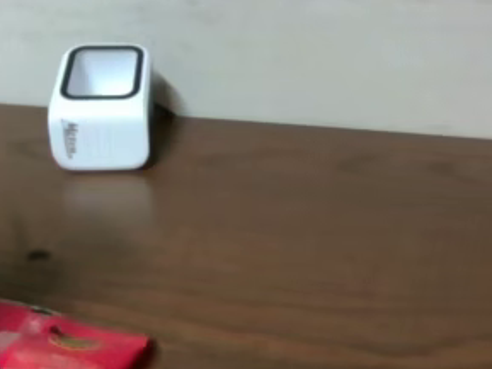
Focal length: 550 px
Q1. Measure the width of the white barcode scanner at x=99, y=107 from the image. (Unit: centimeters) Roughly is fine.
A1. around 9 cm

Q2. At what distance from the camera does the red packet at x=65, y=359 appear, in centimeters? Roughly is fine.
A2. around 27 cm

